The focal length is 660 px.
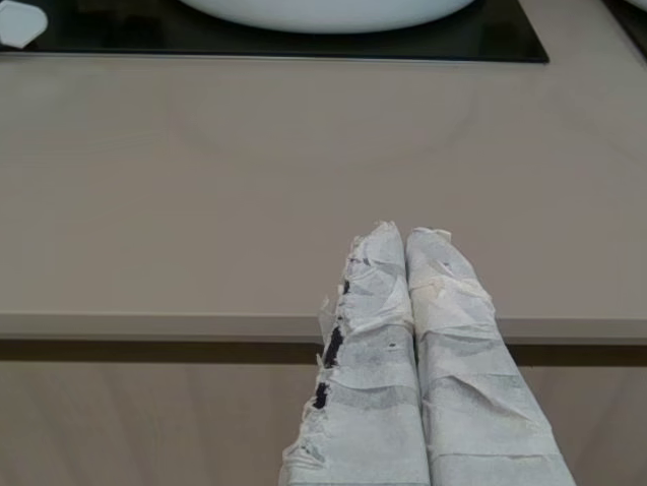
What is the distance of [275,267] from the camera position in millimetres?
349

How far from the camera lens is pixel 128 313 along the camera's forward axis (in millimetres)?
326

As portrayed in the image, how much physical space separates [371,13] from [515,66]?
117mm

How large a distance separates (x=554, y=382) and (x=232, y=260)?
0.602ft

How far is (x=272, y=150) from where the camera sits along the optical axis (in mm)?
426

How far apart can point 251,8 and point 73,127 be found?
172 millimetres

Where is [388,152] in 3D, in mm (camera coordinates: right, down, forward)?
(42, -57, 427)

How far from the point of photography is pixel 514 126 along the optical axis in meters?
0.45

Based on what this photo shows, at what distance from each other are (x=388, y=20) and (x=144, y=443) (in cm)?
35.8

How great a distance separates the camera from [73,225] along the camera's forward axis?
1.227ft

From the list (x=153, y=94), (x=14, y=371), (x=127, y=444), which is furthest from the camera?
(x=153, y=94)

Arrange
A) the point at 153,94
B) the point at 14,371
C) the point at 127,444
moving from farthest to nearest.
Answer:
the point at 153,94 > the point at 127,444 > the point at 14,371

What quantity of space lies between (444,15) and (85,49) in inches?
11.22

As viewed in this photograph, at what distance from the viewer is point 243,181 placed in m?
0.40

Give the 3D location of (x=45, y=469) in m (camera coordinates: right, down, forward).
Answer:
(-0.172, 0.140, 0.409)

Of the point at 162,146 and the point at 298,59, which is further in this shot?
the point at 298,59

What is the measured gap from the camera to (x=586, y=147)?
43.2 centimetres

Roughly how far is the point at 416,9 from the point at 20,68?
0.30m

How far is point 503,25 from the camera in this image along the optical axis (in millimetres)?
564

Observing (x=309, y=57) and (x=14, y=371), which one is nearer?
(x=14, y=371)

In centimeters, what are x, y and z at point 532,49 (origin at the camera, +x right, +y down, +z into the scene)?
(16.6, -15.3, 53.1)

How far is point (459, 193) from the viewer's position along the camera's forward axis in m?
0.40

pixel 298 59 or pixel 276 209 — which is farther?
pixel 298 59
